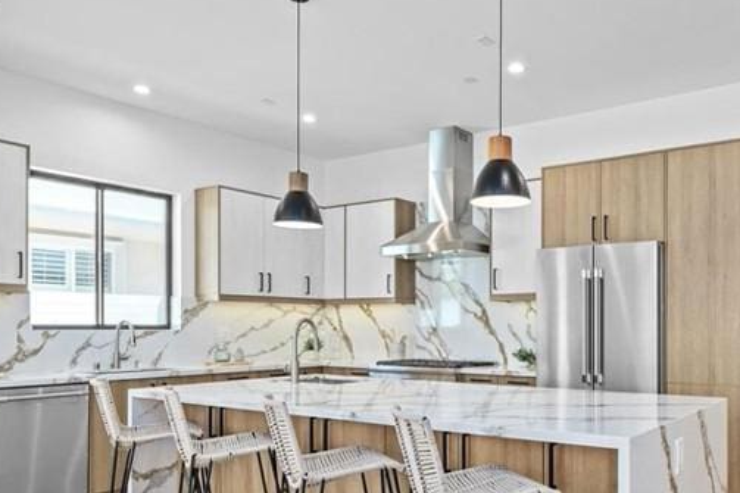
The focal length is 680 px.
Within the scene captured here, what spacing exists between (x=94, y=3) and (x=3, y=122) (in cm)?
151

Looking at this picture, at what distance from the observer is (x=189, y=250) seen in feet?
19.8

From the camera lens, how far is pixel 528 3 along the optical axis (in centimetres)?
363

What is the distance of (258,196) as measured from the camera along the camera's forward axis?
6265 millimetres

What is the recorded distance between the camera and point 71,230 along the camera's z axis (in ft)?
17.9

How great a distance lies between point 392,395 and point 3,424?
2.63 m

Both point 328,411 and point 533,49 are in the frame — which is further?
point 533,49

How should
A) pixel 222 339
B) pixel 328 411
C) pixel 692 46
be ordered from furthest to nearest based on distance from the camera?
pixel 222 339, pixel 692 46, pixel 328 411

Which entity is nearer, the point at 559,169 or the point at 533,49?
the point at 533,49

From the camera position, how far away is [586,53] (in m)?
4.21

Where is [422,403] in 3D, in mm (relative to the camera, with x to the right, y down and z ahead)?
(219, 636, 2677)

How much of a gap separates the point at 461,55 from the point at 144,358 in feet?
11.1

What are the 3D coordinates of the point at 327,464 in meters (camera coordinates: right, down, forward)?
(-0.15, 0.78, 2.39)

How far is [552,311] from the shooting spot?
4.71 meters

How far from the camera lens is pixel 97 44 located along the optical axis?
454 centimetres

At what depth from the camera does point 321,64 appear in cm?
466

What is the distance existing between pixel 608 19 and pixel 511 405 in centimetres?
231

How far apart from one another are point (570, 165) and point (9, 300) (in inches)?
156

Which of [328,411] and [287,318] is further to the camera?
[287,318]

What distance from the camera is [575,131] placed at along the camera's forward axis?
5429mm

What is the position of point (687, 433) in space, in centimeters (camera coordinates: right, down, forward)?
(115, 67, 226)

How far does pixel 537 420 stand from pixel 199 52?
3.33m

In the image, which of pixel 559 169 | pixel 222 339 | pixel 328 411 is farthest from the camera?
pixel 222 339
